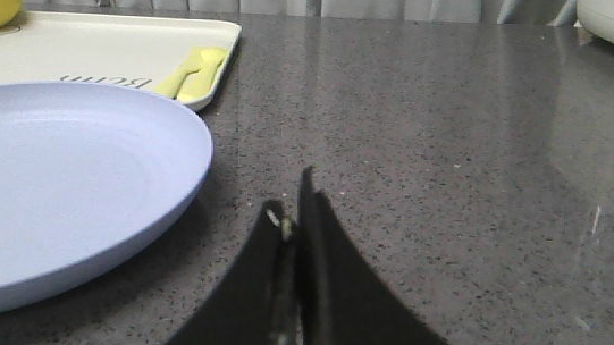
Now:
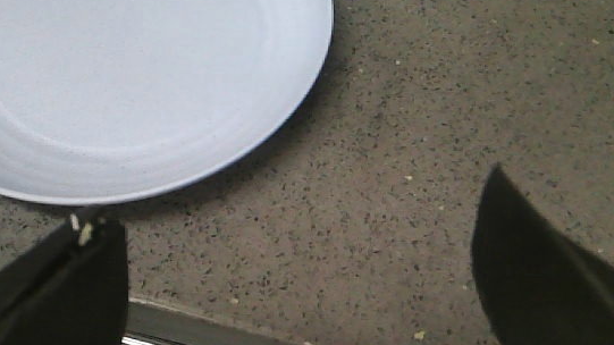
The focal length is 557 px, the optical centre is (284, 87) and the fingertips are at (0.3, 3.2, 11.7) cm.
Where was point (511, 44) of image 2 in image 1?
[385, 174]
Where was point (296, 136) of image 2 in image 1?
[185, 259]
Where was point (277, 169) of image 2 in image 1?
[164, 288]
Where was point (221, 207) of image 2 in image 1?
[98, 329]
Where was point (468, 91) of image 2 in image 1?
[353, 208]
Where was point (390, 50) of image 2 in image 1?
[276, 188]
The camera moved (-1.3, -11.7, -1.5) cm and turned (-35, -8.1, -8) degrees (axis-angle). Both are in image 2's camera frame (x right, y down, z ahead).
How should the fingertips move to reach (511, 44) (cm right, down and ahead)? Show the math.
In image 1: (385, 174)
Lens distortion: small
Without the rotation = (385, 174) rotated by (35, 8.1, 8) degrees = (496, -167)
Parallax in y = -167 - 44 = -211 px
Pixels from centre = -167 - 87 = -254 px
Depth = (focal length · move down - pixels from centre · move ahead) / parallax = (557 · (-11.7) - (-254) · (-1.5)) / (-211) = (-6516.9 - 381) / (-211) = -6897.9 / (-211) = 32.7 cm
Right of the camera = (x - centre x) · depth / focal length = (511 - 284) · 32.7 / 557 = 13.3 cm
Down from the camera = (y - centre y) · depth / focal length = (44 - 87) · 32.7 / 557 = -2.5 cm
Offset = (right, down, depth) - fingertips = (13.3, -2.5, 32.7) - (0.3, 3.2, 11.7) = (13.0, -5.7, 21.0) cm
Between the fingers? no
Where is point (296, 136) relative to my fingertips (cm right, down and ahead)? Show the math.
In image 1: (185, 259)
Lens distortion: small
Without the rotation = (185, 259) rotated by (35, 8.1, 8) degrees = (268, -102)
Parallax in y = -102 - 136 = -238 px
Pixels from centre = -102 - 87 = -189 px
Depth = (focal length · move down - pixels from centre · move ahead) / parallax = (557 · (-11.7) - (-189) · (-1.5)) / (-238) = (-6516.9 - 283.5) / (-238) = -6800.4 / (-238) = 28.6 cm
Right of the camera = (x - centre x) · depth / focal length = (296 - 284) · 28.6 / 557 = 0.6 cm
Down from the camera = (y - centre y) · depth / focal length = (136 - 87) · 28.6 / 557 = 2.5 cm
Offset = (right, down, depth) - fingertips = (0.6, 2.5, 28.6) - (0.3, 3.2, 11.7) = (0.3, -0.7, 16.9) cm
Between the fingers? no
